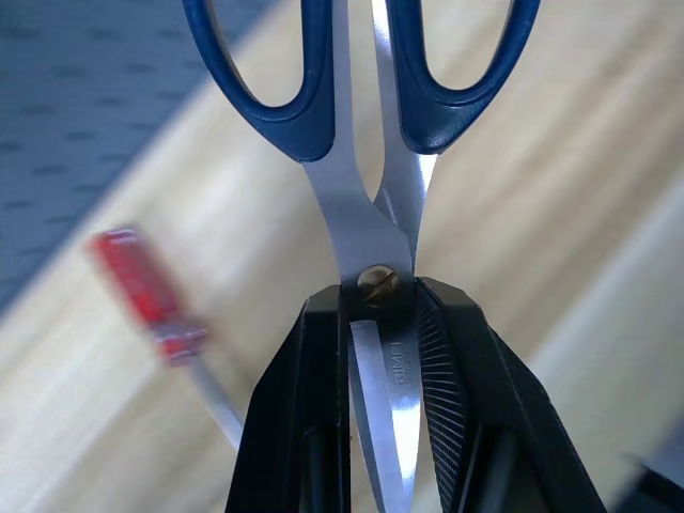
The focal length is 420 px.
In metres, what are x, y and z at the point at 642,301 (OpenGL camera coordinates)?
(0.121, -0.017, -0.167)

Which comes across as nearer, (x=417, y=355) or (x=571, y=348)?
(x=417, y=355)

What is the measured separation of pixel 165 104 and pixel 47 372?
0.172m

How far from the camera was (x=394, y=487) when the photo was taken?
4.32 inches

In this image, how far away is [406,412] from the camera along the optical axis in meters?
0.103

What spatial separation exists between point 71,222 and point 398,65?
0.255 meters

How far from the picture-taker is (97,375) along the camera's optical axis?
0.223 meters

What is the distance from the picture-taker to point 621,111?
189mm

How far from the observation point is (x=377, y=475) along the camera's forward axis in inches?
4.24

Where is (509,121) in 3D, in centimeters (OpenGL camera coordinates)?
(8.0, 6.6, -20.1)

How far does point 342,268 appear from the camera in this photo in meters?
0.096

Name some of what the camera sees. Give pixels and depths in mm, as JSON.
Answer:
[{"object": "red-handled screwdriver", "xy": [144, 294], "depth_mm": 226}]

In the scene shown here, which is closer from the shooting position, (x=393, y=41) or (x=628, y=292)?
(x=393, y=41)

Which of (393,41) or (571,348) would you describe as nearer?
(393,41)

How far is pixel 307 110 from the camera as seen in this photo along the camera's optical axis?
82 mm

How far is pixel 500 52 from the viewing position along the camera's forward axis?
0.081m

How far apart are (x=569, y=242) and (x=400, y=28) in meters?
0.139

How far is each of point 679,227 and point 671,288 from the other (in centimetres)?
2.6
